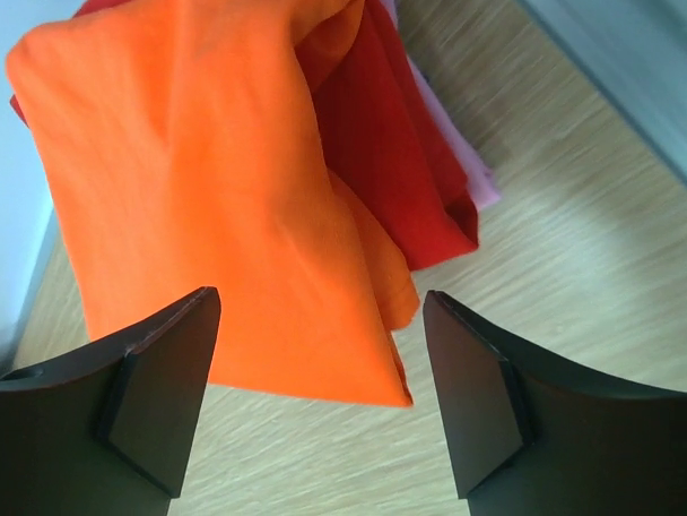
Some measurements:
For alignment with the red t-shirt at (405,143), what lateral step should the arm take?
Right by 35 mm
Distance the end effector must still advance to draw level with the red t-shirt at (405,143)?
68 mm
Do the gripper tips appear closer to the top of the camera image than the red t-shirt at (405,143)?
No
